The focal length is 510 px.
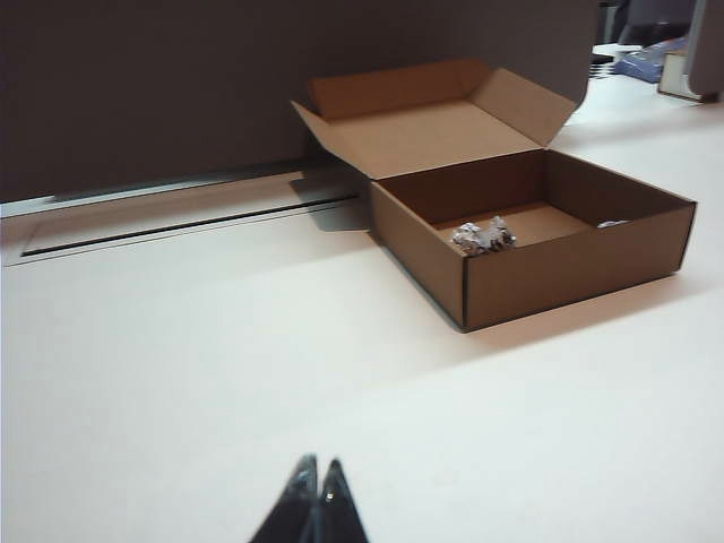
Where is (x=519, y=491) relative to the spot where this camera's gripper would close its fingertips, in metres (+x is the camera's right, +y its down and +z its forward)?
(0.084, 0.073, 0.166)

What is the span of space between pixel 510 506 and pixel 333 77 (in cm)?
55.6

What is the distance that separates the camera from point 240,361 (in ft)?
1.203

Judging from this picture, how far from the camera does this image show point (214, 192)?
0.675 metres

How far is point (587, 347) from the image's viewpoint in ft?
1.162

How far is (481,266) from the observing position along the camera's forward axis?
1.162 feet

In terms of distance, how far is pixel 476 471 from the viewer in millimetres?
273

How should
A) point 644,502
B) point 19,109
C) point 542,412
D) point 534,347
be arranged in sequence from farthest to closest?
point 19,109 > point 534,347 > point 542,412 > point 644,502

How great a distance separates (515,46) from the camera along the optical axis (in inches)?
28.73

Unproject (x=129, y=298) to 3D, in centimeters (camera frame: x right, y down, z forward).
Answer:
(-21.4, 2.2, 45.7)

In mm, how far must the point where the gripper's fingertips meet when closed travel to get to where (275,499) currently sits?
194

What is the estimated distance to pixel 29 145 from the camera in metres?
0.607

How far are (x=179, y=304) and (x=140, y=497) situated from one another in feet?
0.635

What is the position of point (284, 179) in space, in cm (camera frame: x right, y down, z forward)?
(-11.9, -12.8, 70.2)

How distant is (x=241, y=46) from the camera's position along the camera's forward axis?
623 mm

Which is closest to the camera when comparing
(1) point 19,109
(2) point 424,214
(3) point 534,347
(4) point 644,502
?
(4) point 644,502

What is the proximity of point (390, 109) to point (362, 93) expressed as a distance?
0.136ft

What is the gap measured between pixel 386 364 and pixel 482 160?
0.907ft

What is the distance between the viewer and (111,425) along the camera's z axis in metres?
0.321

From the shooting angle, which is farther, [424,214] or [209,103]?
[209,103]

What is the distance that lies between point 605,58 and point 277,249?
45.86 inches

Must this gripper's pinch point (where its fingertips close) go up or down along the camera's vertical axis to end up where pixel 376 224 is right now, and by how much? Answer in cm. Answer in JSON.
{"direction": "up", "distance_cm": 8.7}

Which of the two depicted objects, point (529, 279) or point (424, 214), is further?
point (424, 214)

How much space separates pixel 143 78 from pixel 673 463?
636 millimetres

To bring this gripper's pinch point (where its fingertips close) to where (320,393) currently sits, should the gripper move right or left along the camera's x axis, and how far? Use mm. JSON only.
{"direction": "left", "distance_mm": 24}

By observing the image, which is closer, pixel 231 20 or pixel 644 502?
pixel 644 502

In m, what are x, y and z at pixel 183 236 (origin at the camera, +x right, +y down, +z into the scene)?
(-0.205, -0.039, 0.562)
